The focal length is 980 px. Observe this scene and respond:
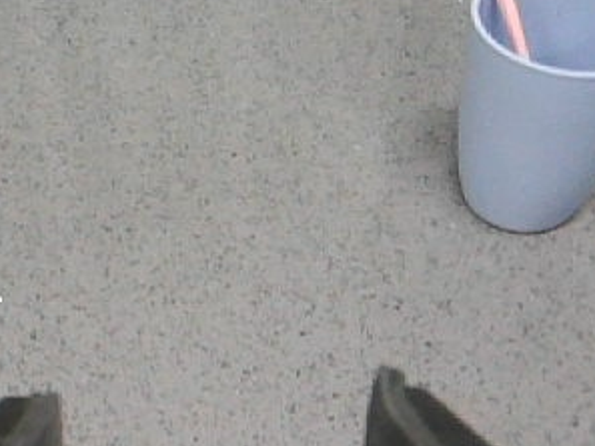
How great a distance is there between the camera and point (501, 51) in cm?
39.3

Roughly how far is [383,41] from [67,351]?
0.268 m

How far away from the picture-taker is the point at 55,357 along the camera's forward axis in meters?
0.413

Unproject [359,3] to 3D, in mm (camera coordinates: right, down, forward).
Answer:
(37, -132, 596)

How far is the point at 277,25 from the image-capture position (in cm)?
58.0

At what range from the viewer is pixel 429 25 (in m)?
0.584

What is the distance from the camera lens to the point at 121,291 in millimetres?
439

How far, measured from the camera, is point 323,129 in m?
0.518

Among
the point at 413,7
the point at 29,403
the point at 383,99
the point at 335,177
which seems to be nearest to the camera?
the point at 29,403

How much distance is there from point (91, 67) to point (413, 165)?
190 mm

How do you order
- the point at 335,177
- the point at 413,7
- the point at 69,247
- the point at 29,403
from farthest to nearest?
the point at 413,7, the point at 335,177, the point at 69,247, the point at 29,403

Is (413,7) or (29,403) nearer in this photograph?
(29,403)

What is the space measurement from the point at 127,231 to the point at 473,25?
0.599ft

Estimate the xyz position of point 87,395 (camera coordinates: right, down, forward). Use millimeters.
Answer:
(-87, 71, 401)

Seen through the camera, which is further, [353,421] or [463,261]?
[463,261]

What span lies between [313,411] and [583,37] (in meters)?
0.205

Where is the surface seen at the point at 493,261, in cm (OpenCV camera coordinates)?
(8.9, 1.7, 45.9)

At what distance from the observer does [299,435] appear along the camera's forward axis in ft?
1.288

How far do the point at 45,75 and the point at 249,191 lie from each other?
0.484 ft

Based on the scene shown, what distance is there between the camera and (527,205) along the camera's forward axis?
1.473ft

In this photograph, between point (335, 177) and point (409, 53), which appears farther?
point (409, 53)

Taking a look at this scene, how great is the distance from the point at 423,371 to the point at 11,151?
0.238 m

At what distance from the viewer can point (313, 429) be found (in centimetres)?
39.5
